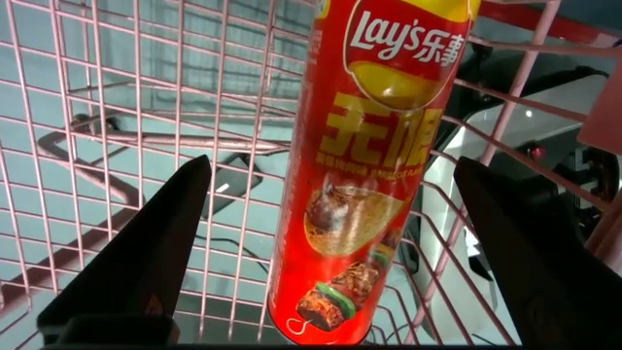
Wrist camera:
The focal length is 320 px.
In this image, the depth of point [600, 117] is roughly 9.5 cm.
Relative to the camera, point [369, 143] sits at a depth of 12.6 cm.
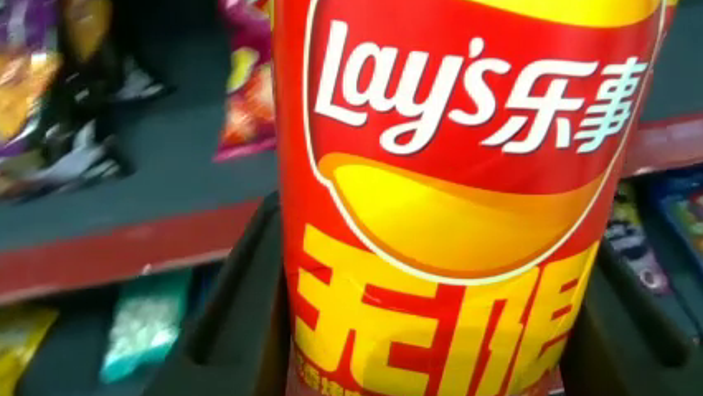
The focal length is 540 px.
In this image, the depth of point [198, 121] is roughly 50.9 cm.
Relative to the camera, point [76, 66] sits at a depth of 47.0 cm.
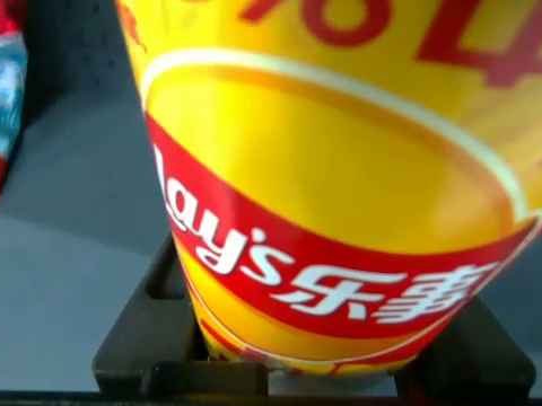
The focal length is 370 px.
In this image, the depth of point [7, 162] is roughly 29.8 cm.
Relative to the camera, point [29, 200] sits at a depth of 28.2 cm.
